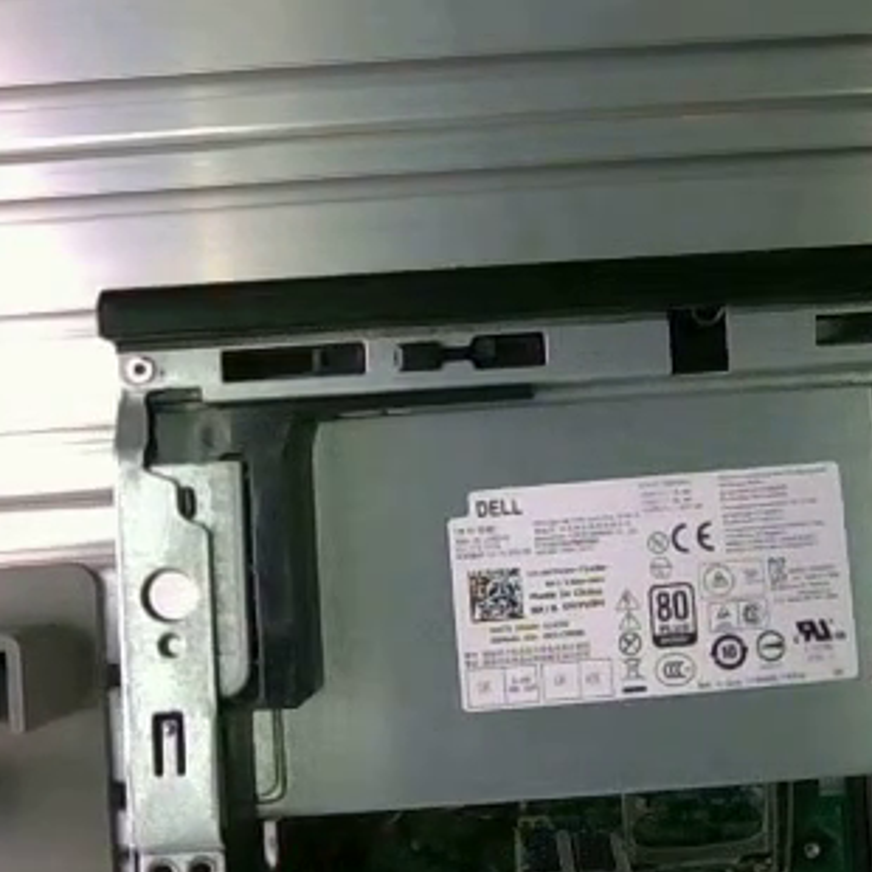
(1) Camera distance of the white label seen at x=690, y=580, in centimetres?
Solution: about 21.7 centimetres
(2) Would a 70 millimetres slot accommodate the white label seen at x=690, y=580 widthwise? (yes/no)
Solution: yes
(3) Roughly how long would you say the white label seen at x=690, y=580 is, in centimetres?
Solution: about 7.7 centimetres
